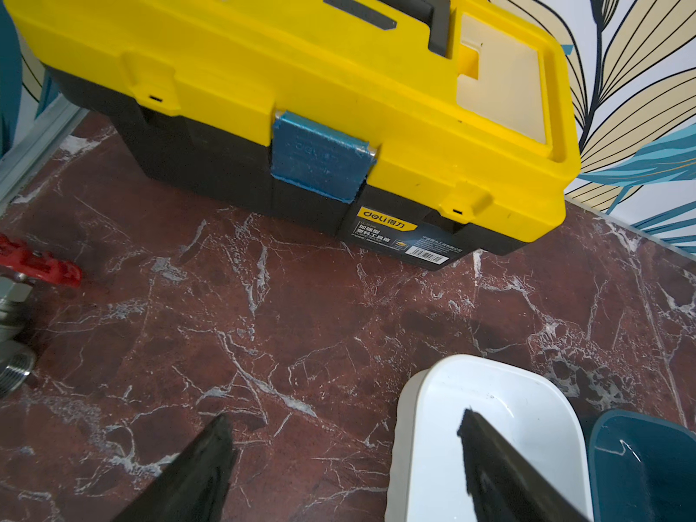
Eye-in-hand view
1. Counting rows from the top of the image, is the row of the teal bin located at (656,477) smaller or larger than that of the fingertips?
larger
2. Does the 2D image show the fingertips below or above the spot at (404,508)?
above
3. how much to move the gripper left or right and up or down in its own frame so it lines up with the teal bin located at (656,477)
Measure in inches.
13.6 inches to the right and 10.2 inches down
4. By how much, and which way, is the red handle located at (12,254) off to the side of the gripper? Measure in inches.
8.8 inches to the left
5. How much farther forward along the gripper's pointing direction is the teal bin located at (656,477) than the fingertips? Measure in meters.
0.124 meters
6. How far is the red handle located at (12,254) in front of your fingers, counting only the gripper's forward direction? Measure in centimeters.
11.3 centimeters
